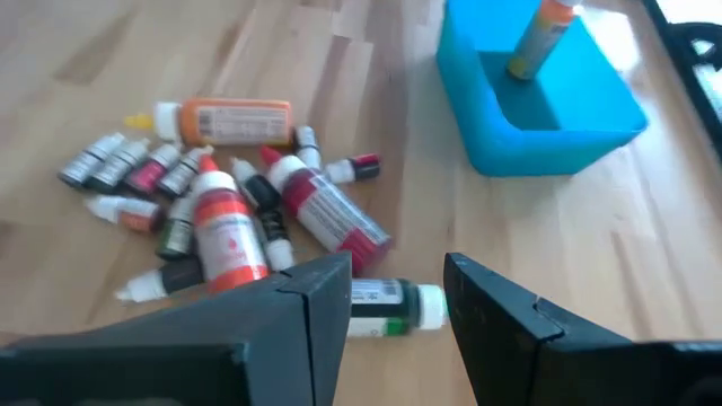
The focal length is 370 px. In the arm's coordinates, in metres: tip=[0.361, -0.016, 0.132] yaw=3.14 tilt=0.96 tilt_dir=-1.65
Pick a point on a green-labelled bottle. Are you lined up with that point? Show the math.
Green-labelled bottle: at (389, 305)
Going straight down, the gripper lands at: (360, 362)
Offset right in the picture ≈ 0.014 m
Offset up in the picture ≈ 0.025 m
Picture right, in the arm's axes = (cos(yaw), sin(yaw)) = (cos(3.14), sin(3.14)) = (-1.000, 0.002)
Picture up, in the arm's axes = (-sin(yaw), cos(yaw)) = (-0.002, -1.000)
Move = offset right × picture right + offset up × picture up = 0.014 × (-1.000, 0.002) + 0.025 × (-0.002, -1.000) = (-0.014, -0.025) m
New position = tip + move = (0.361, -0.016) + (-0.014, -0.025) = (0.347, -0.041) m
Distance to move = √((-0.014)² + (-0.025)²) = 0.029 m
Lined up (within 0.02 m)? 0.029 ≥ 0.02, so no
